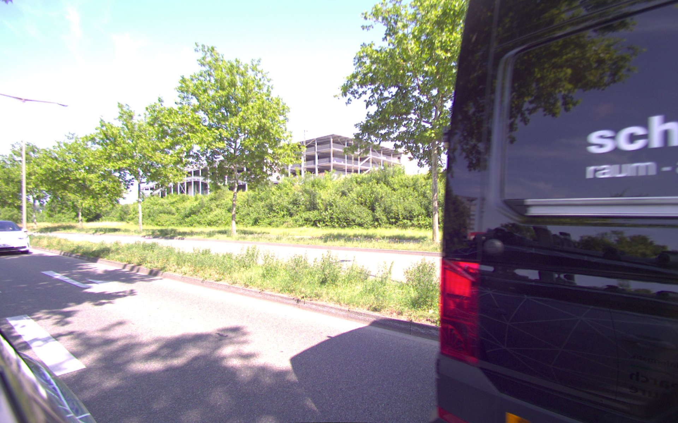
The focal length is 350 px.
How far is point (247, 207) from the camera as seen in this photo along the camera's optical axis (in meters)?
46.6

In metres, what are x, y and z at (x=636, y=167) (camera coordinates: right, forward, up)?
(0.97, 1.13, 0.13)

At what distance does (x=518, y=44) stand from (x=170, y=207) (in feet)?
223

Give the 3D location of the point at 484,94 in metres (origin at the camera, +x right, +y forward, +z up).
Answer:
(0.63, 1.47, 0.47)

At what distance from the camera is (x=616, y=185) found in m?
1.16

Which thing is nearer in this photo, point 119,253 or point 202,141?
point 119,253

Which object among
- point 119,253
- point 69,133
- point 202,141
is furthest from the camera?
point 69,133

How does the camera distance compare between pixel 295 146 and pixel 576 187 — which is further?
pixel 295 146

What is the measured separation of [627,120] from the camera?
1.05 meters

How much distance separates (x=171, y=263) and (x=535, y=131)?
984 centimetres

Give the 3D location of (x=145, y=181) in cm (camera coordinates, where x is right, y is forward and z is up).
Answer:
(-1767, 3306, 264)

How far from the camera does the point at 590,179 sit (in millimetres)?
1212

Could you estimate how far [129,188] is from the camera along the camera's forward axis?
36.9 meters

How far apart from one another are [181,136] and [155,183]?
17942mm

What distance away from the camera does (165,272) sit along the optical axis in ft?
29.1

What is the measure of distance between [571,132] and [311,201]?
34.3 meters

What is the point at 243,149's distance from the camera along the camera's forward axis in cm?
2433

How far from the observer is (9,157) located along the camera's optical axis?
5093cm

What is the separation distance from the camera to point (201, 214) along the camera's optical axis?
50.0 metres

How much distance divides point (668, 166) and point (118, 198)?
5264 centimetres

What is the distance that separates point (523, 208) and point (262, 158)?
76.8 feet

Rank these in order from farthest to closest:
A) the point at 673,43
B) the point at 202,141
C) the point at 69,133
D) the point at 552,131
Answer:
the point at 69,133
the point at 202,141
the point at 552,131
the point at 673,43

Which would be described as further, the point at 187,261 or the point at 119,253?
the point at 119,253
